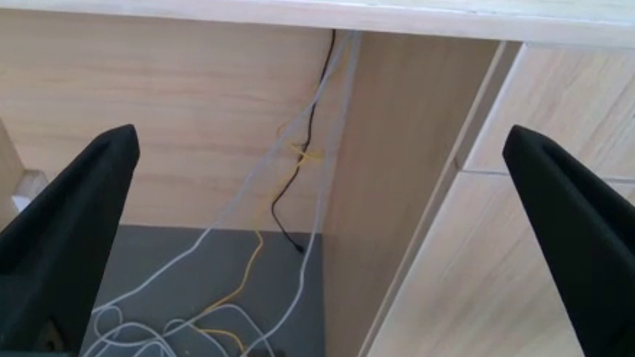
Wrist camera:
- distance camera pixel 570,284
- 109 mm
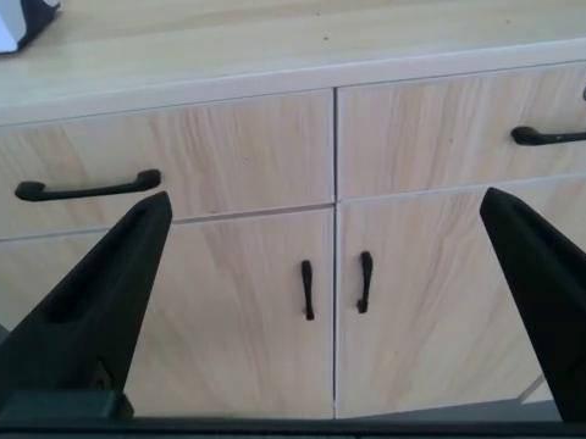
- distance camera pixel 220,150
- 361 mm
